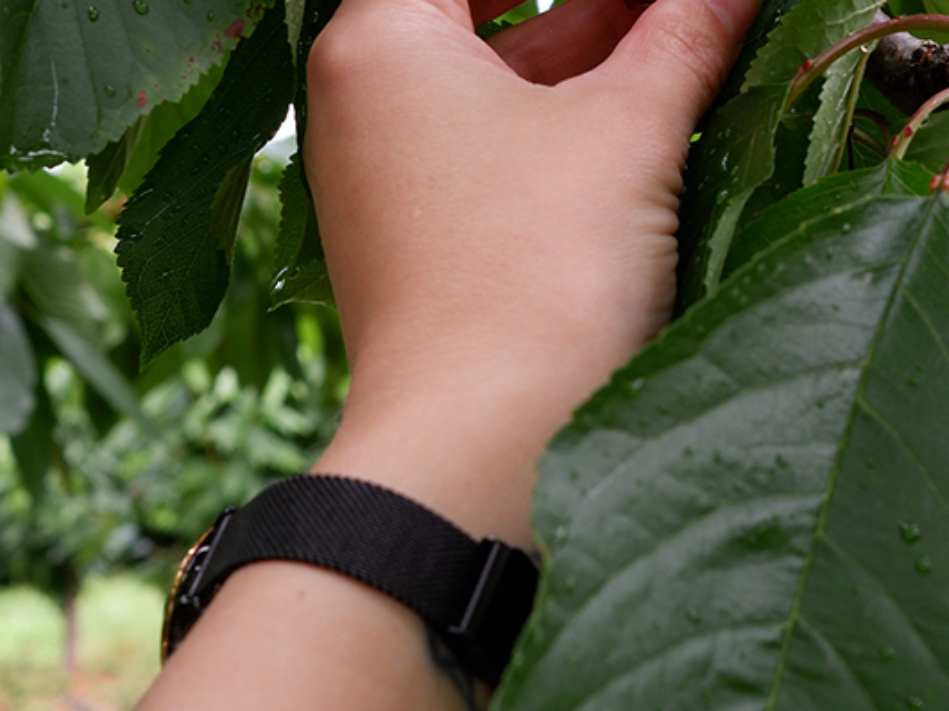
[INFO] the wristwatch depth estimate (inches): 11.3
